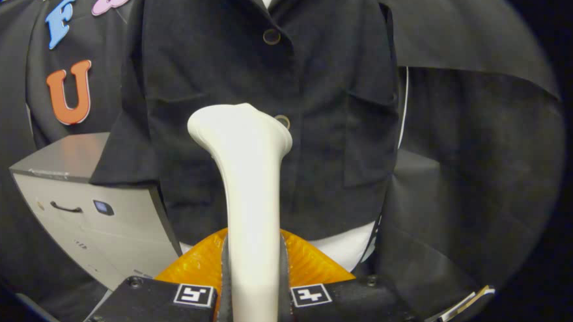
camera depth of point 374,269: 39.2 inches
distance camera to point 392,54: 10.6 inches
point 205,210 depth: 10.3 inches
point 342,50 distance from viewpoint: 9.6 inches
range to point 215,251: 4.2 inches
